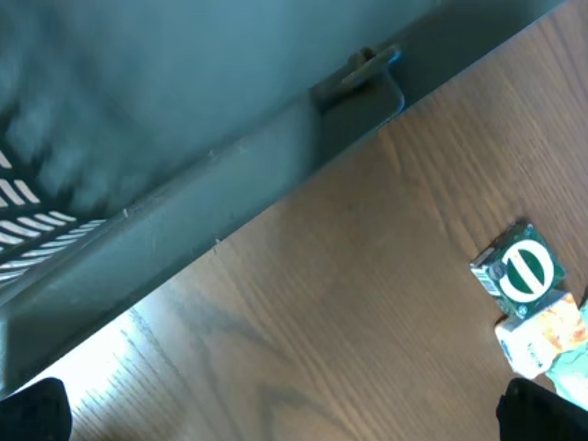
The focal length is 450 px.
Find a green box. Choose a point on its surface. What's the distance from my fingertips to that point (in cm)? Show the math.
Where the fingertips would meet: at (276, 406), depth ≈ 9.5 cm
Green box: at (517, 268), depth ≈ 39.8 cm
Forward = object depth - fingertip depth = 39.8 - 9.5 = 30.3 cm
Right of the fingertips ≈ 21.3 cm
Down from the fingertips ≈ -1.6 cm
Straight-line distance = sqrt(forward^2 + right^2 + down^2) = sqrt(30.3^2 + 21.3^2 + (-1.6)^2) = 37.1 cm
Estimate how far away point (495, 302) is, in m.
0.422
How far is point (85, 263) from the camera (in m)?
0.091
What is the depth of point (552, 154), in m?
0.426
